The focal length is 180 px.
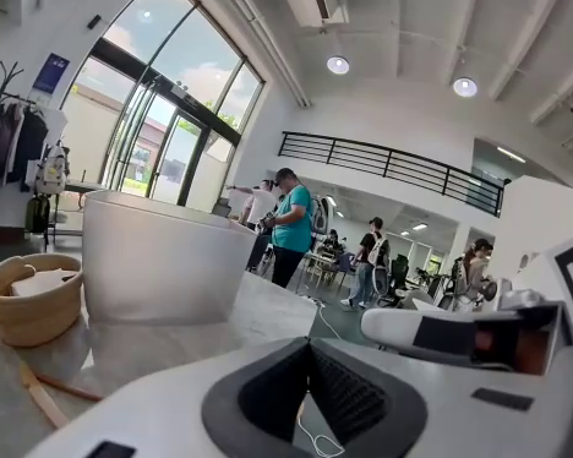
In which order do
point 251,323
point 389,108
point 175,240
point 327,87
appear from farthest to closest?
point 327,87 → point 389,108 → point 251,323 → point 175,240

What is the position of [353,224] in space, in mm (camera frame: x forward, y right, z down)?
(7352, 2751, -205)

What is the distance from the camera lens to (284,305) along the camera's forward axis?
63.1 cm

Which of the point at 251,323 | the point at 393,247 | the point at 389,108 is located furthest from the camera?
the point at 393,247

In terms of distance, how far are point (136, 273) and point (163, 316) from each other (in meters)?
0.113

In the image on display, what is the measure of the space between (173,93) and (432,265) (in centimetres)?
929.3

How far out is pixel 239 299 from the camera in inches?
22.90

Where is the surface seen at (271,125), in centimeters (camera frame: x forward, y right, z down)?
(483.4, -45.3, -286.2)

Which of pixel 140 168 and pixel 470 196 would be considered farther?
pixel 470 196

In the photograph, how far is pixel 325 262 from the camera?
13.370 feet

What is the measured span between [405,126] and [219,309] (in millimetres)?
5640

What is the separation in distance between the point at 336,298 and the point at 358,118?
4689 mm

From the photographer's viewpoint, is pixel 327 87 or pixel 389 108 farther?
pixel 327 87

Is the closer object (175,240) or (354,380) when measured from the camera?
(354,380)

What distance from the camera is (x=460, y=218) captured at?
317.7cm

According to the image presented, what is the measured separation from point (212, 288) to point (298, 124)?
593.9 cm

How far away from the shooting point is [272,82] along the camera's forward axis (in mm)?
4265

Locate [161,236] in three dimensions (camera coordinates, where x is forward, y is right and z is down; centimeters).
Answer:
(29.9, -22.2, 1.1)

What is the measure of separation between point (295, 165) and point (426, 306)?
4.568 metres

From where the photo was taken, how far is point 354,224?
24.042 ft

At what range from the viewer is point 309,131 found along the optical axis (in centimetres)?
510.3

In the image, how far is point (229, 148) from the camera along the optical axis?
4323 mm

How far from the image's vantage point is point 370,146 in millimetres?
4287
